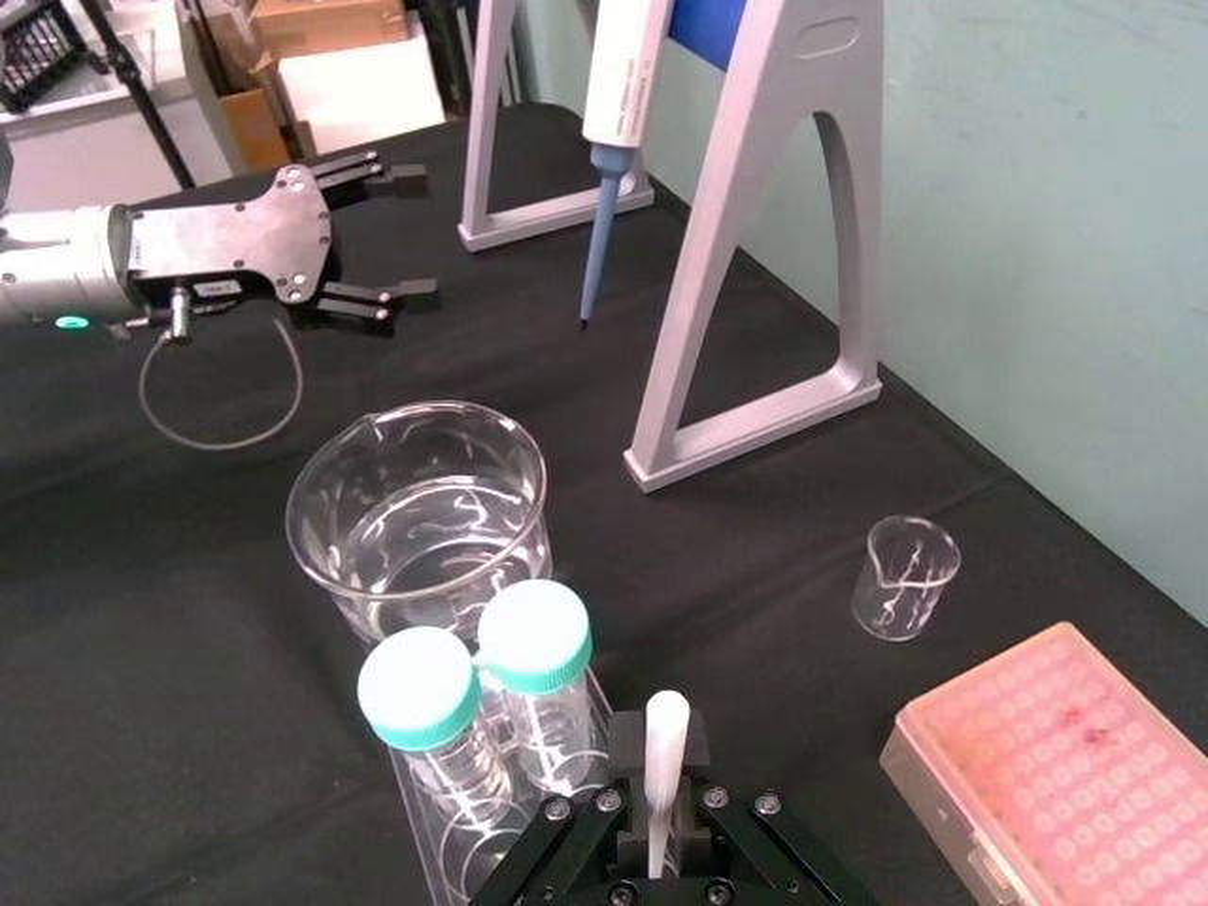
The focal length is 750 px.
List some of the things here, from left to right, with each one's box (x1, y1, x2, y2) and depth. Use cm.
1. cardboard box: [219, 89, 291, 170], 197.0 cm
2. cardboard box: [276, 26, 445, 153], 152.2 cm
3. small glass beaker: [287, 402, 551, 646], 31.1 cm
4. clear tube with teal cap: [357, 627, 513, 827], 21.2 cm
5. gray pipette stand: [459, 0, 653, 251], 57.7 cm
6. clear tube with teal cap: [478, 579, 598, 797], 22.2 cm
7. white and blue pipette: [579, 0, 672, 328], 31.4 cm
8. gray pipette stand: [625, 0, 883, 491], 27.3 cm
9. small glass beaker: [851, 515, 961, 642], 34.4 cm
10. pink pipette tip box: [881, 623, 1208, 906], 25.7 cm

